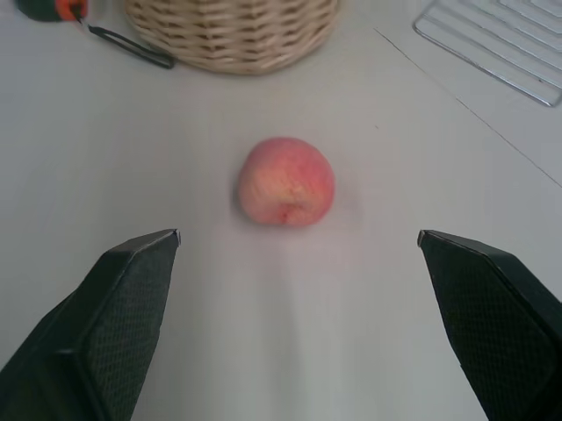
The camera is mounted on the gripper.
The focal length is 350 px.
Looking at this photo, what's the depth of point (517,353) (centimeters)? 6.2
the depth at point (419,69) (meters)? 0.330
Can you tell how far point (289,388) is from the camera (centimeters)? 20.1
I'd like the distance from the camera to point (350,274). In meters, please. 0.233
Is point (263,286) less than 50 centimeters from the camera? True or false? True.
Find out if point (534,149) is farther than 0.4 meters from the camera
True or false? False.
